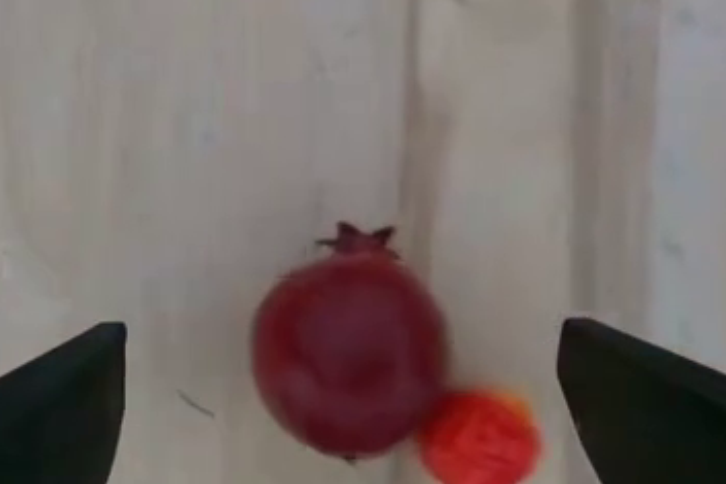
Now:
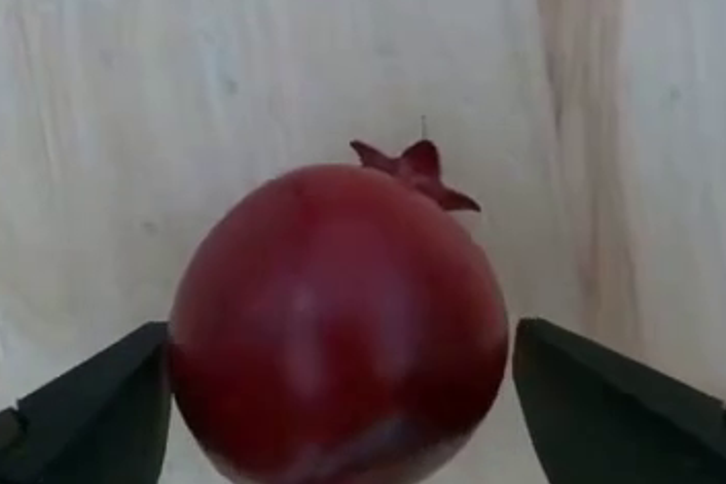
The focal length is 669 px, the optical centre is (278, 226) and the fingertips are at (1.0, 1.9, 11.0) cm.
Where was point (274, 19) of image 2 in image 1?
[244, 109]
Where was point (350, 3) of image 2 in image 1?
[293, 107]
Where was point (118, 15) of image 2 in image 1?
[146, 86]
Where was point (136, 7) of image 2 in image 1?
[159, 85]
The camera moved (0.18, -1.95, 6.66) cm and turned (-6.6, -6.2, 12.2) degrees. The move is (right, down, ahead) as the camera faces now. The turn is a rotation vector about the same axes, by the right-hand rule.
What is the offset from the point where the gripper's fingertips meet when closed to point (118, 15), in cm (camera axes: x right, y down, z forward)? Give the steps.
Same point in image 1: (146, 86)
Lens distortion: small
With the camera's turn undone = (146, 86) rotated by (6.6, 6.2, -12.2) degrees = (182, 31)
Shift in x = 182 - 118 = 64 px
Pixels from centre = 182 - 278 = -96 px
Depth = (focal length * move right - pixels from centre * move ahead) / shift = (669 * 0.18 - (-96) * 6.66) / 64 = (120.42 - (-639.36)) / 64 = 759.78 / 64 = 11.9 cm
Right of the camera = (x - centre x) * depth / focal length = (118 - 278) * 11.9 / 669 = -2.8 cm
Down from the camera = (y - centre y) * depth / focal length = (15 - 226) * 11.9 / 669 = -3.8 cm
Offset = (right, down, depth) - fingertips = (-2.8, -3.8, 11.9) - (1.0, 1.9, 11.0) = (-3.8, -5.7, 0.9) cm
Between the fingers? no
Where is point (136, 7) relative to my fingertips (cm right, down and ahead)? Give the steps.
Same point in image 1: (159, 85)
Lens distortion: small
With the camera's turn undone = (159, 85) rotated by (6.6, 6.2, -12.2) degrees = (194, 27)
Shift in x = 194 - 136 = 58 px
Pixels from centre = 194 - 278 = -84 px
Depth = (focal length * move right - pixels from centre * move ahead) / shift = (669 * 0.18 - (-84) * 6.66) / 58 = (120.42 - (-559.44)) / 58 = 679.86 / 58 = 11.7 cm
Right of the camera = (x - centre x) * depth / focal length = (136 - 278) * 11.7 / 669 = -2.5 cm
Down from the camera = (y - centre y) * depth / focal length = (7 - 226) * 11.7 / 669 = -3.8 cm
Offset = (right, down, depth) - fingertips = (-2.5, -3.8, 11.7) - (1.0, 1.9, 11.0) = (-3.5, -5.7, 0.7) cm
Between the fingers? no
